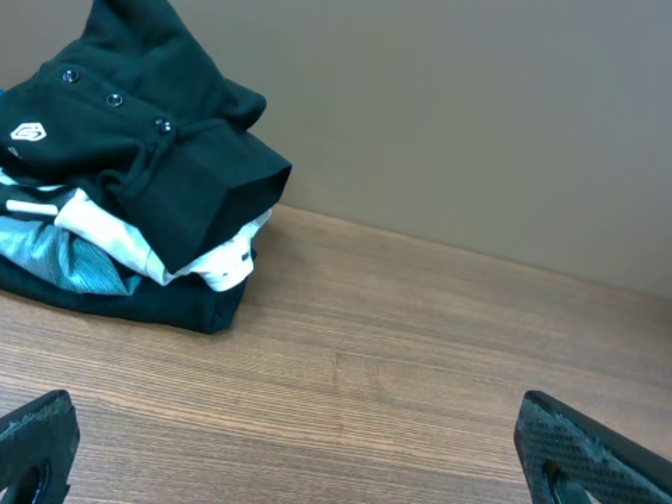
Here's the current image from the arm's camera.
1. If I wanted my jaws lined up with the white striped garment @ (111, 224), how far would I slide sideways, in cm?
My estimate is 13.2 centimeters left.
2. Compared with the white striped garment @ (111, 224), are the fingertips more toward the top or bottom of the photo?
The fingertips are closer to the bottom edge than the white striped garment @ (111, 224).
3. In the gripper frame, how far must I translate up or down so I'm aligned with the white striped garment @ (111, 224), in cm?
The gripper should go 4.9 centimeters down.
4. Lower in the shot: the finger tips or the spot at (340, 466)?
In the shot, the spot at (340, 466) appears lower than the finger tips.
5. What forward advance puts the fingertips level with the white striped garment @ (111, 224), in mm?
About 222 millimeters along the axis.
